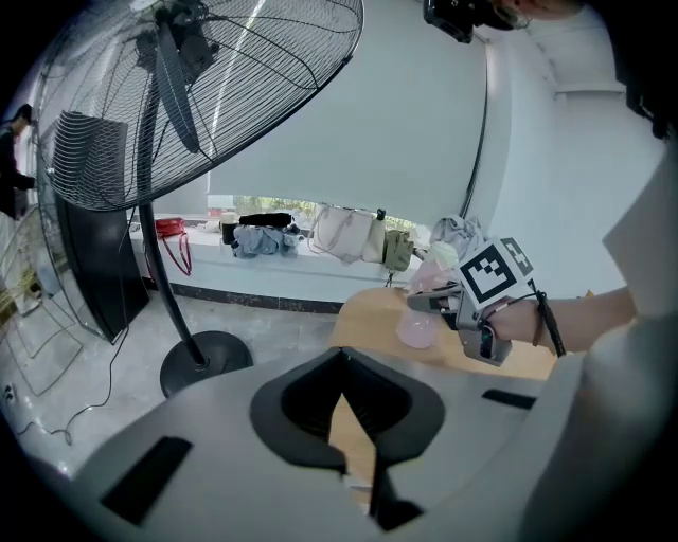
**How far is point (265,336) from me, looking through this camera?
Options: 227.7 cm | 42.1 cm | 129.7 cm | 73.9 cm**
73.9 cm

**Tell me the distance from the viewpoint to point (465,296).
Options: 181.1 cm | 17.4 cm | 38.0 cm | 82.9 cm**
17.4 cm

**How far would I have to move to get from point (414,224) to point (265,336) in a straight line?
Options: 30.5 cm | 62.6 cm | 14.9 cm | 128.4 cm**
128.4 cm

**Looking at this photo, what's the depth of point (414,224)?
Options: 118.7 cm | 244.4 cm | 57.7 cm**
118.7 cm

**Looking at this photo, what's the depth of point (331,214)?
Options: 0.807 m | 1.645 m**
0.807 m

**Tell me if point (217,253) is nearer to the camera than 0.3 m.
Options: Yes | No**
No

